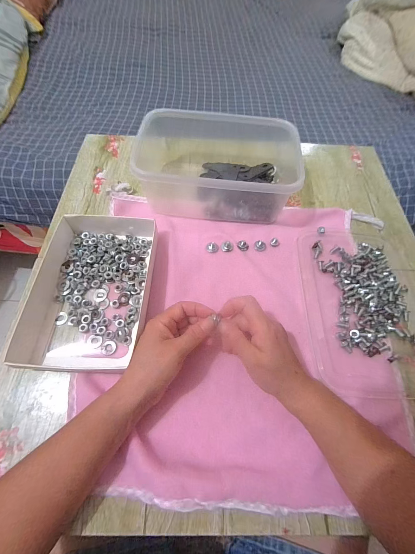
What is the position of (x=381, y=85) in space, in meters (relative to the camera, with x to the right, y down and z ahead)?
(0.619, -0.682, 0.861)

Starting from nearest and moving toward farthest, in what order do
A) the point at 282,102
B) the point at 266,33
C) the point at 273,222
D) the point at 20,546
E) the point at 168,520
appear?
the point at 20,546 < the point at 168,520 < the point at 273,222 < the point at 282,102 < the point at 266,33

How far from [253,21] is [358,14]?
0.40m

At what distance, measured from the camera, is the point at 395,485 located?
0.697ft

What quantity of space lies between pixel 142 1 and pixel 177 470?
150.8cm

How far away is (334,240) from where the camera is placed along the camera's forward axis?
0.38 m

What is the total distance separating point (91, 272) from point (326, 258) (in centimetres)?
34.1

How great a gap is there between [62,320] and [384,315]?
42.5 centimetres

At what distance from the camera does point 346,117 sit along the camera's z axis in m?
0.74

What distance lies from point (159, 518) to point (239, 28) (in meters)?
1.48

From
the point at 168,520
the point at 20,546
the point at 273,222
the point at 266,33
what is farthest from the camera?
the point at 266,33

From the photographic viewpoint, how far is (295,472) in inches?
9.75

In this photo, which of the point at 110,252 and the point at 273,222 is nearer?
the point at 110,252

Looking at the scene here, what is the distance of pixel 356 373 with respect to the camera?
0.968 feet

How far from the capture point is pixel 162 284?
0.34 meters

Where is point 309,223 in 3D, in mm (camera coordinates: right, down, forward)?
(165, -86, 391)

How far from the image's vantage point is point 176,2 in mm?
1001

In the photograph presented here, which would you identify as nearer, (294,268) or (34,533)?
(34,533)

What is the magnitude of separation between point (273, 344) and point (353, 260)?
21.1cm

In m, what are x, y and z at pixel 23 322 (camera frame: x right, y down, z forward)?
(-0.217, 0.054, 0.284)

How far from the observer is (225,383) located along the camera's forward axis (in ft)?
0.94

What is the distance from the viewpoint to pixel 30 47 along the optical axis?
796mm
